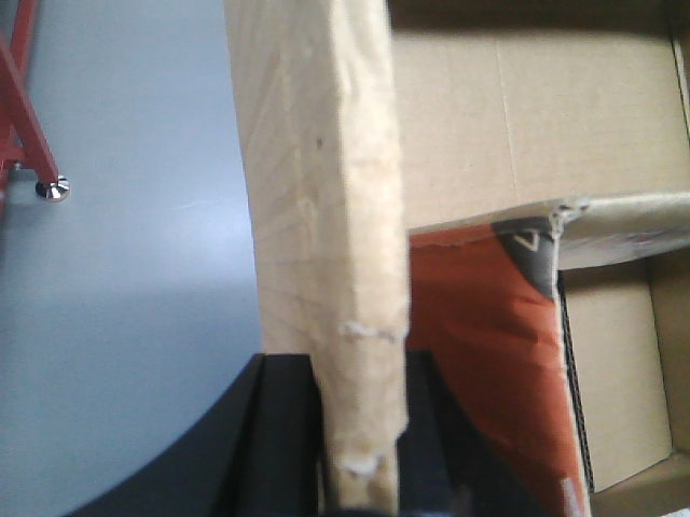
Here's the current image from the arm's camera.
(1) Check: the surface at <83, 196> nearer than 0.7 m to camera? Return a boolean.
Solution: false
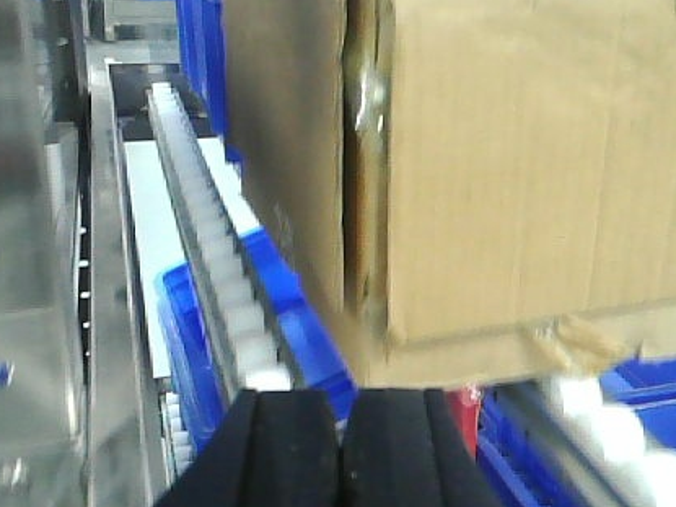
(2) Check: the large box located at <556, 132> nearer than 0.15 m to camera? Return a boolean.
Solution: false
